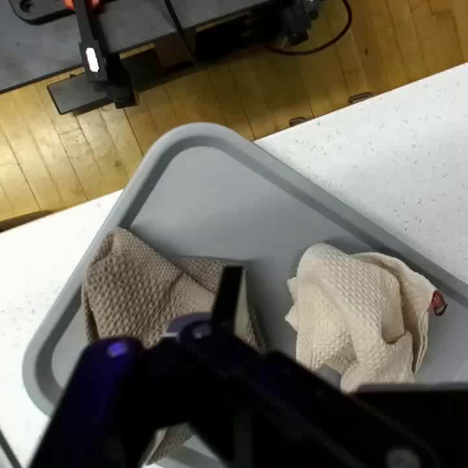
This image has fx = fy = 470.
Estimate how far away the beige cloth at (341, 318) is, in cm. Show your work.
Physical span ≈ 12.5 cm
Opposite edges: (290, 309), (427, 333)
Span in pixels = √((427 − 290)² + (333 − 309)²) = 139 px
Depth = focal length × physical span ÷ span in pixels = 470 × 12.5 ÷ 139 = 42.3 cm
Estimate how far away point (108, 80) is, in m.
0.447
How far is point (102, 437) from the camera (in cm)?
8.0
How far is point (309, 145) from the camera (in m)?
0.444
